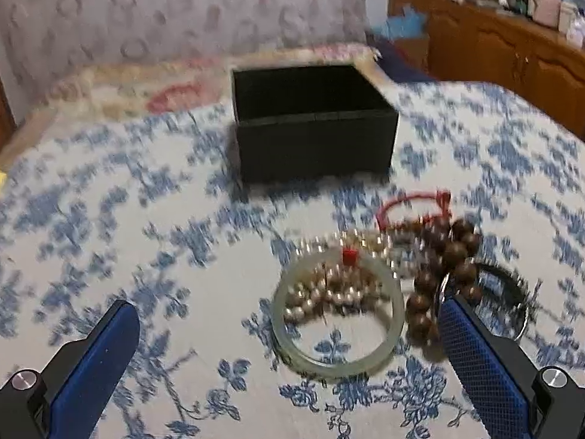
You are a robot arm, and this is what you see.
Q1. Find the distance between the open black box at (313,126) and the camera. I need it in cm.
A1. About 27.3 cm from the camera.

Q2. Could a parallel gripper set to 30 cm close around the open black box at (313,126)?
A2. Yes.

